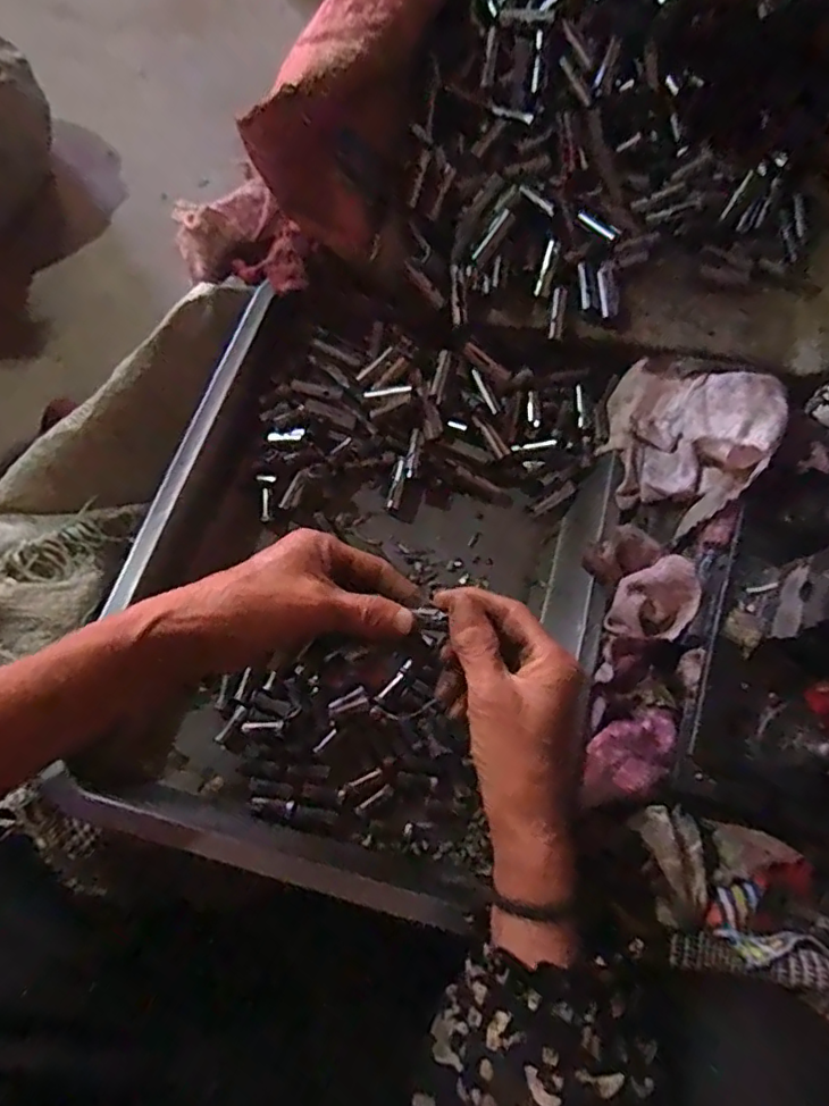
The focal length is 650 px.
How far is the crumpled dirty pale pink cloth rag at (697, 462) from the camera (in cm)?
41.6
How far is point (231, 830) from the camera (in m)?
0.385
